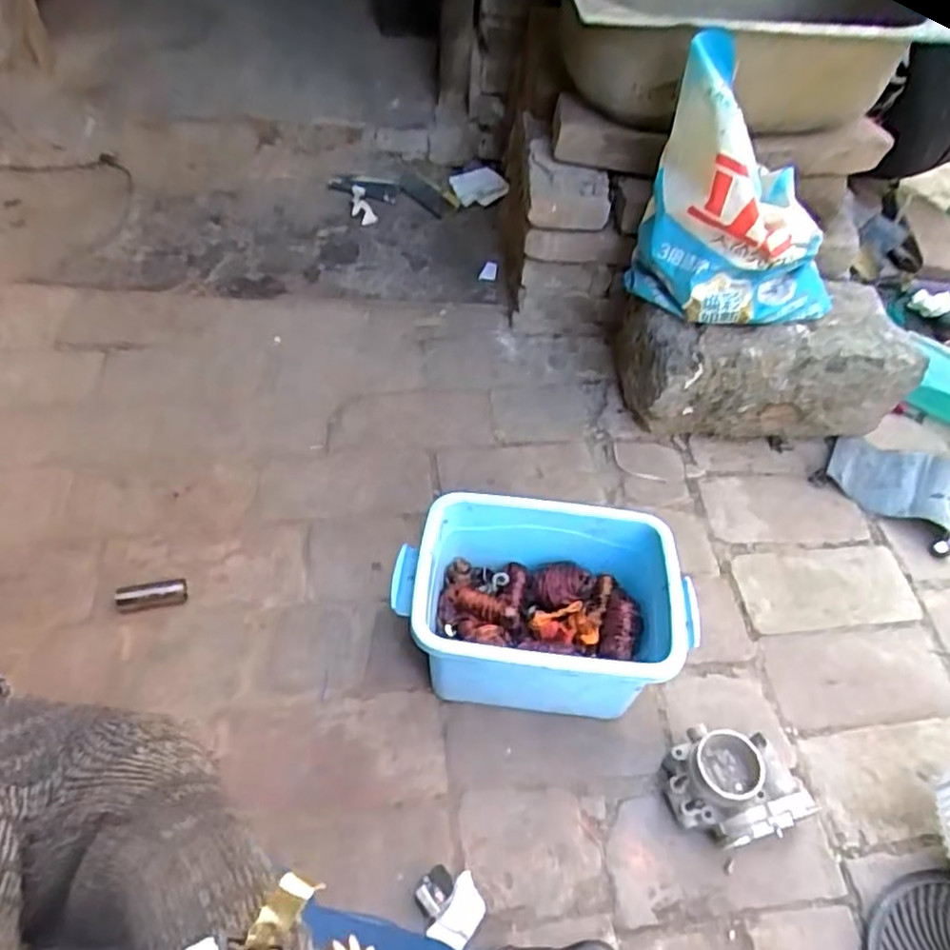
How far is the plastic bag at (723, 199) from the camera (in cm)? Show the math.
Opposite edges: (727, 31), (727, 324)
True span ~ 34.3 cm
Apparent span = 324 - 31 = 293 px
Focal length ~ 710 px
Distance = focal length * true span / apparent span = 710 * 34.3 / 293 = 83.1 cm
